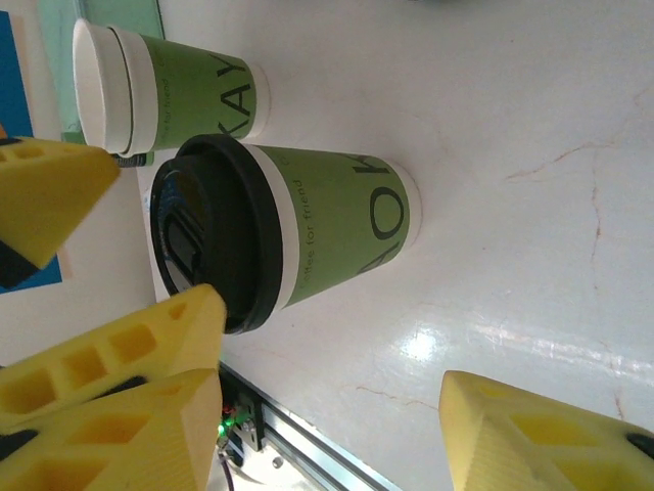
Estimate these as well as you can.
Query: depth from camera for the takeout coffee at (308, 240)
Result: Approximately 16.2 cm
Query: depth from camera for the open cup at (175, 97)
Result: Approximately 27.0 cm
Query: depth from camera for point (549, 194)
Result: Approximately 17.4 cm
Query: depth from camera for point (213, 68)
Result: Approximately 29.1 cm
